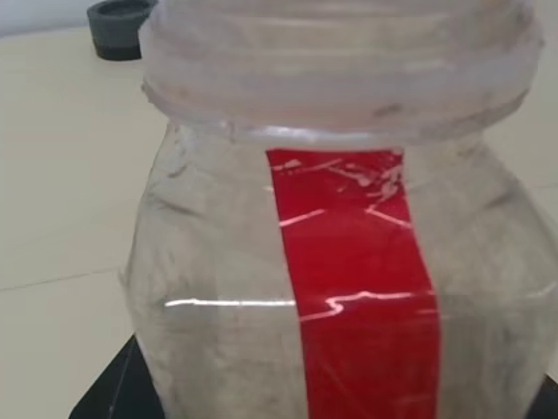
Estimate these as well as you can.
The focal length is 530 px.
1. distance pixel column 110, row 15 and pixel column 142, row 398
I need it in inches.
18
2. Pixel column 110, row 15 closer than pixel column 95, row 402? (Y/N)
N
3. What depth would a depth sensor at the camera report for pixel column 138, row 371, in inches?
3
